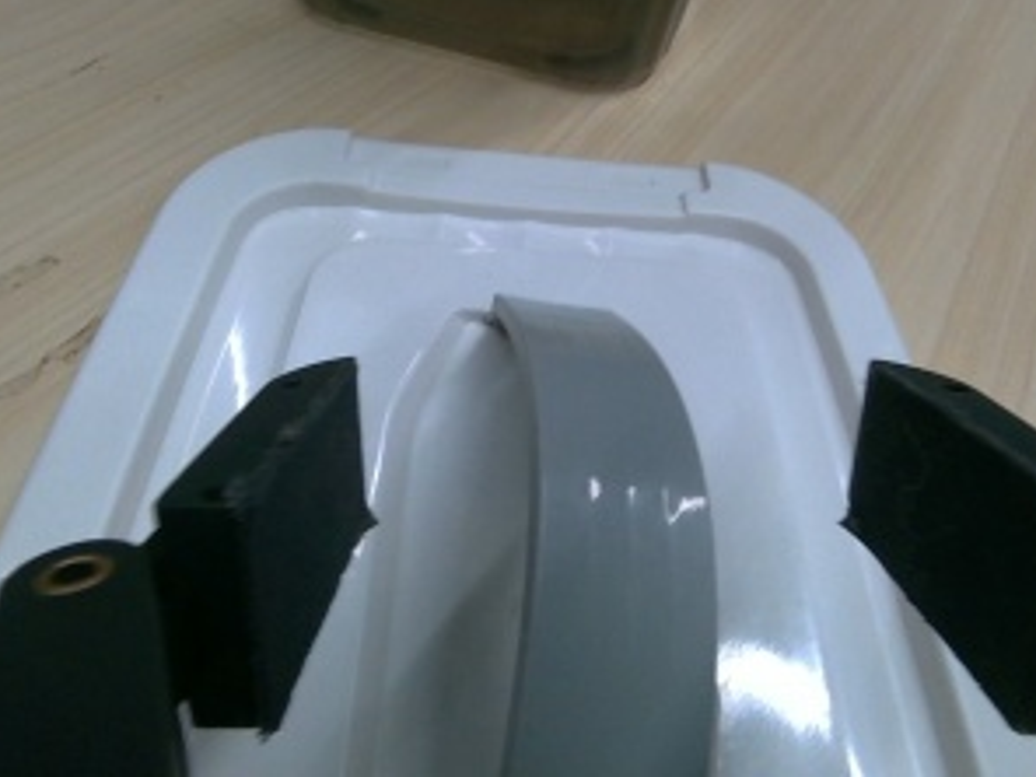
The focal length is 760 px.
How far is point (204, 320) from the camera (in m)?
0.165
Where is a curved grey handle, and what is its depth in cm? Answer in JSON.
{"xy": [617, 680], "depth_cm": 8.9}
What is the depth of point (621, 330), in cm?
12.8
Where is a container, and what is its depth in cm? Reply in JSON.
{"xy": [561, 5], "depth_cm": 21.6}
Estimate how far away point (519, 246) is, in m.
0.183
